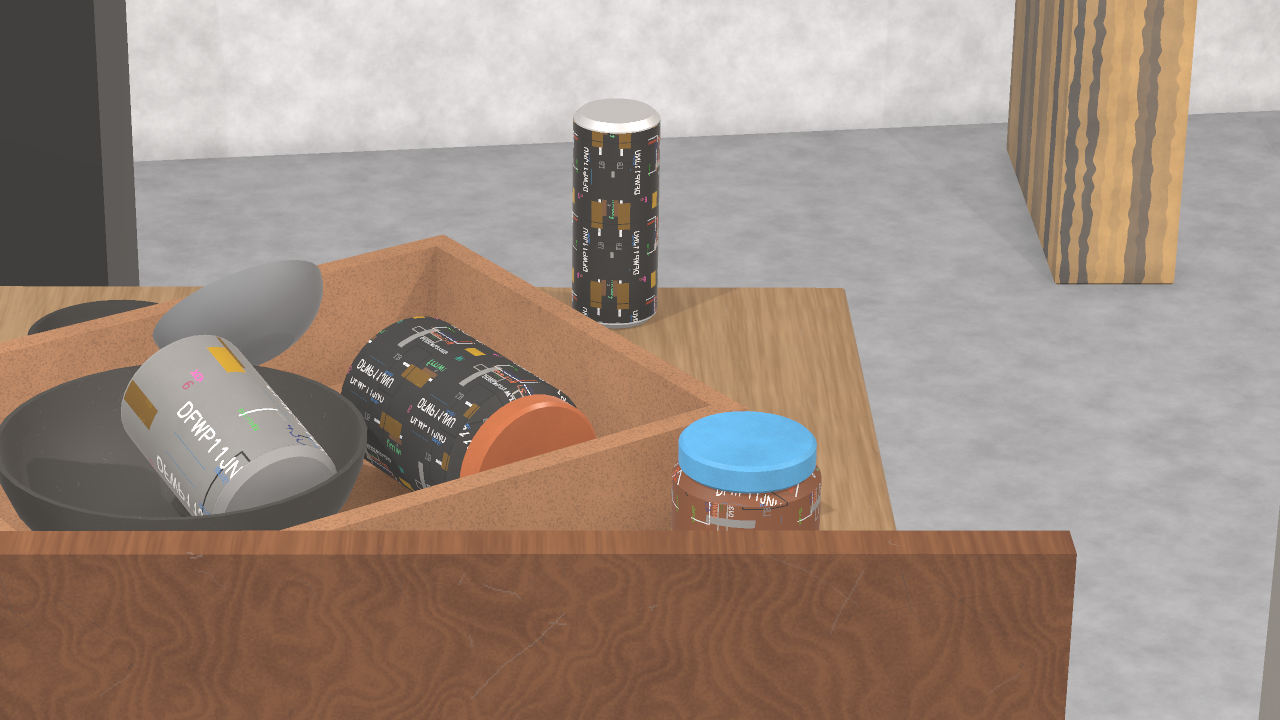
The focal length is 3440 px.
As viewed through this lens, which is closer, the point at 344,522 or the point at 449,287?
the point at 344,522

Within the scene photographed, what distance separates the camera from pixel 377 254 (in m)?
2.027

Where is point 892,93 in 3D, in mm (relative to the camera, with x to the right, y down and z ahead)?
(376, -397, 5125)

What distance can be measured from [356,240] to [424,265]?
2.679 m

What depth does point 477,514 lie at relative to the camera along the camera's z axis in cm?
175.0

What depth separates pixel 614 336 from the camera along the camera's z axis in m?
1.921

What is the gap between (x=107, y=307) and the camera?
2.056 meters

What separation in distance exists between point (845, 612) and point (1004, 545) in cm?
6.6

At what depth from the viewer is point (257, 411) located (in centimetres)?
177.5

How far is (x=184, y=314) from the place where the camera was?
6.144 ft

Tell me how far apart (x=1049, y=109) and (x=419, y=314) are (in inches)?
106.12

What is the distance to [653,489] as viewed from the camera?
71.50 inches

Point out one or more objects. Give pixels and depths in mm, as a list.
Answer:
- can (218,429): 1766 mm
- bowl (250,309): 1872 mm

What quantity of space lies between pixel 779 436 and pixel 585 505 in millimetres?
114

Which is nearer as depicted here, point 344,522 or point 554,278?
point 344,522

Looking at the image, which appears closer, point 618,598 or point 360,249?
point 618,598

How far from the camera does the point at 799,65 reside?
5.082 m

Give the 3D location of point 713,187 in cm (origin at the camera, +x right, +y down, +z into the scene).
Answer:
(10.5, -24.6, 490.8)
